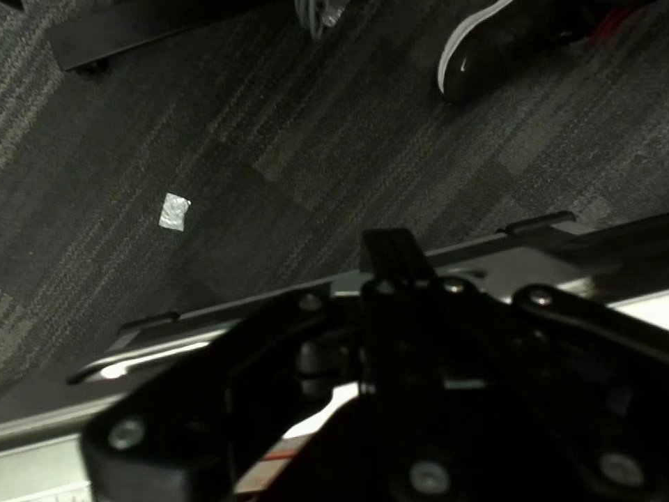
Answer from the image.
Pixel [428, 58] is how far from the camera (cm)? Approximately 92.4 cm.
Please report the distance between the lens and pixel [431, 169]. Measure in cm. About 95.9 cm.
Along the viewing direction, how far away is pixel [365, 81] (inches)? Pixel [365, 81] sits about 36.7 in away.
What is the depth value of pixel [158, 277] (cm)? 99.8 cm or so.
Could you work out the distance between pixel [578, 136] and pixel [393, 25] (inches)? Looks like 15.4 in.
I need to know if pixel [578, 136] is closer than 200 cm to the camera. Yep.
